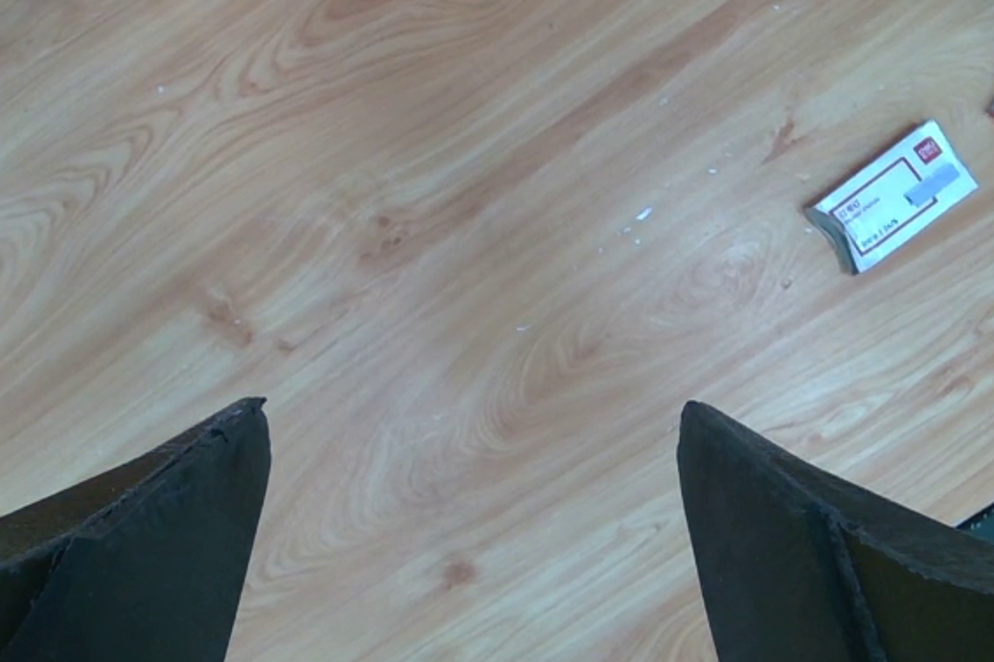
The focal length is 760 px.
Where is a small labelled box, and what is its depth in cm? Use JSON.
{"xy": [914, 182], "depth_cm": 34.6}
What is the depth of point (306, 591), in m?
0.379
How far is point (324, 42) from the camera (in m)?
0.365
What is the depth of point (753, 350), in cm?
36.5
